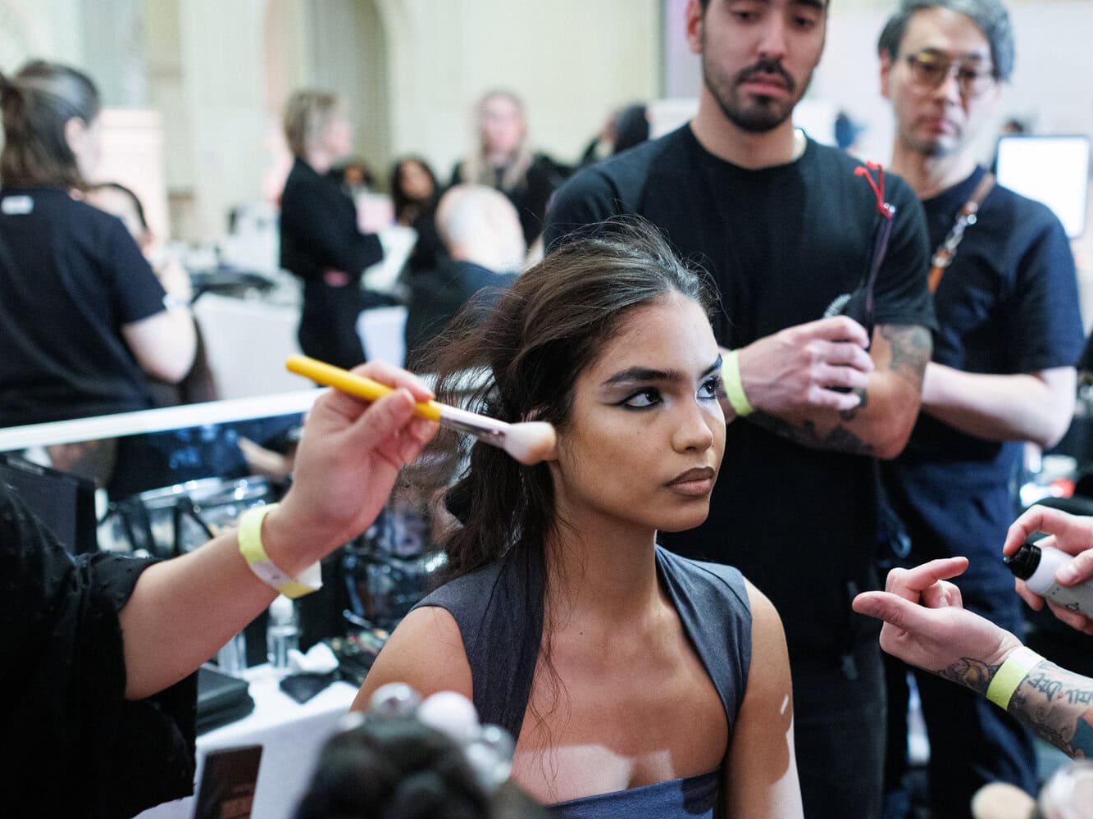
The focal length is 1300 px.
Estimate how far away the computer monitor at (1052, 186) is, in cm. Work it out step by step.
Opposite edges: (1071, 135), (1071, 239)
True span ≈ 29.0 cm
Span in pixels = 239 − 135 = 104 px
Depth = focal length × true span / span in pixels = 1300 × 29.0 / 104 = 362.5 cm
